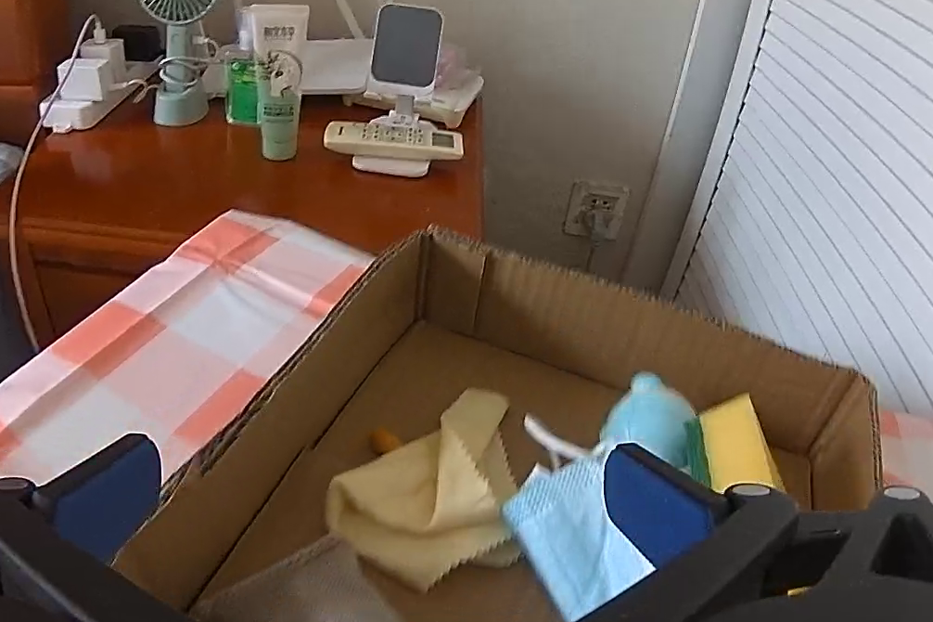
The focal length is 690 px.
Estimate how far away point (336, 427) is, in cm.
32.3
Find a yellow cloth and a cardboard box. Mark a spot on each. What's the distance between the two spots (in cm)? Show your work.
Yellow cloth: at (420, 509), depth ≈ 26.8 cm
Cardboard box: at (452, 312), depth ≈ 37.9 cm
Offset across the image ≈ 7.9 cm
Depth offset = 37.9 - 26.8 = 11.1 cm
Distance = sqrt(offset across the image^2 + depth offset^2) = sqrt(7.9^2 + 11.1^2) = 13.6 cm
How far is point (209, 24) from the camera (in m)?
0.80
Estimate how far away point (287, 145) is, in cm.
66.6
